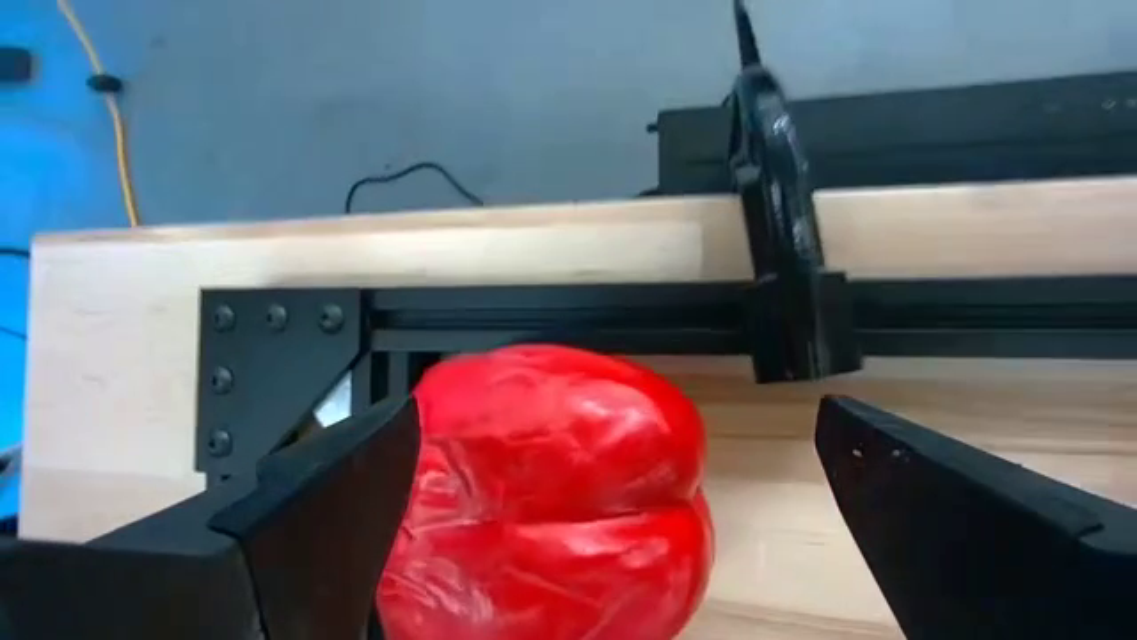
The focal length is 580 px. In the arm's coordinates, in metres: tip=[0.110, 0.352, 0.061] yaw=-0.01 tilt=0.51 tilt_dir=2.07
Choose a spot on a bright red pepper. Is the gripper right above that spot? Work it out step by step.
Bright red pepper: at (562, 491)
Spot straight below the gripper: (625, 425)
Offset right in the picture ≈ -0.012 m
Offset up in the picture ≈ -0.012 m
Picture right, in the arm's axes = (cos(yaw), sin(yaw)) = (cos(-0.01), sin(-0.01)) = (1.000, -0.010)
Picture up, in the arm's axes = (-sin(yaw), cos(yaw)) = (0.010, 1.000)
Move = offset right × picture right + offset up × picture up = -0.012 × (1.000, -0.010) + (-0.012) × (0.010, 1.000) = (-0.012, -0.012) m
New position = tip + move = (0.110, 0.352) + (-0.012, -0.012) = (0.098, 0.340) m
Length of the move = √((-0.012)² + (-0.012)²) = 0.017 m
Lined up (within 0.02 m)? 0.017 < 0.02, so yes
